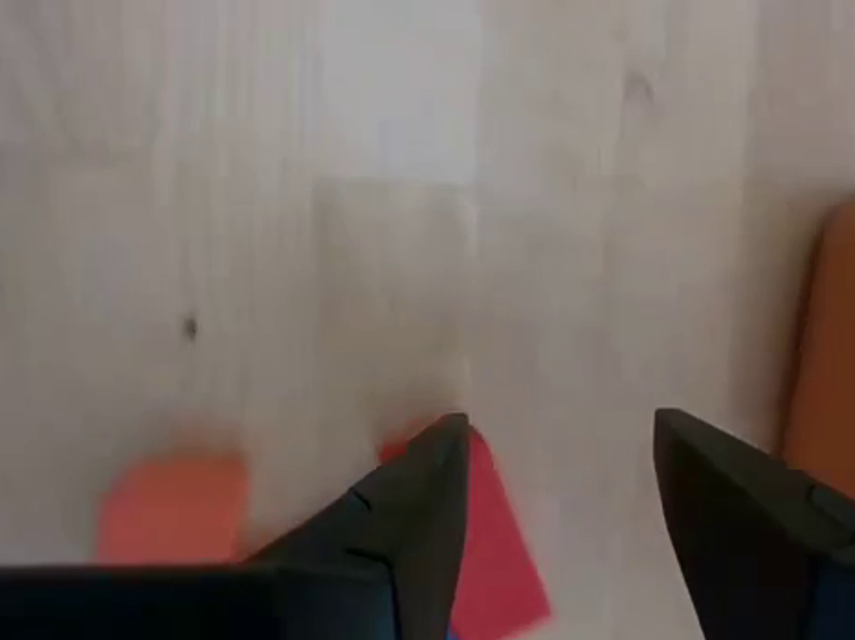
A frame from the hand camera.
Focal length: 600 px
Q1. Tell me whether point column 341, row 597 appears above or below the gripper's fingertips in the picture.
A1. below

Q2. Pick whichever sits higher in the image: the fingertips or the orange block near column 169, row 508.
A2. the fingertips

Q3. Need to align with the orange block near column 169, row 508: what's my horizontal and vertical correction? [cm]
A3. left 8.9 cm, down 3.4 cm

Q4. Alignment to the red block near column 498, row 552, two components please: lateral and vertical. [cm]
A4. left 1.0 cm, down 6.2 cm

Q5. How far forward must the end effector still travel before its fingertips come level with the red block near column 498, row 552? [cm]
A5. 4.1 cm

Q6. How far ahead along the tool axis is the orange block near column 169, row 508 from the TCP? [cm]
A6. 2.2 cm

